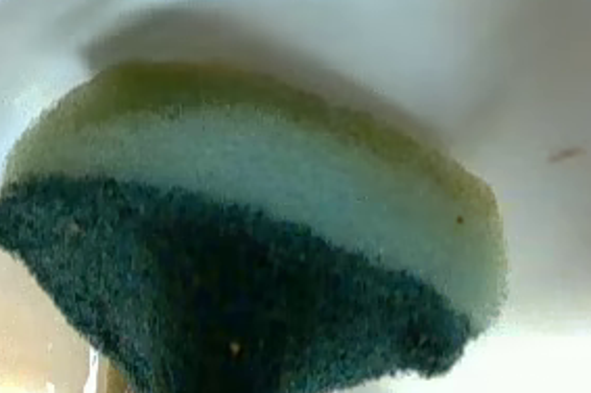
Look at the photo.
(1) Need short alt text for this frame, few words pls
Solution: Close-up of a two-layer sponge
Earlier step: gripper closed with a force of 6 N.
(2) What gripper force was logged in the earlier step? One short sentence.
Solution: The gripper closed with a force of 6 N.
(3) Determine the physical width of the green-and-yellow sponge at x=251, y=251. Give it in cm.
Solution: 5.2
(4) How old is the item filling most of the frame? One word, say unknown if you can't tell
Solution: Unknown
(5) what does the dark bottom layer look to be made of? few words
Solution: Rough, fibrous scouring material
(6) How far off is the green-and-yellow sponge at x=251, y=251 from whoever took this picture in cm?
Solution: 7.7
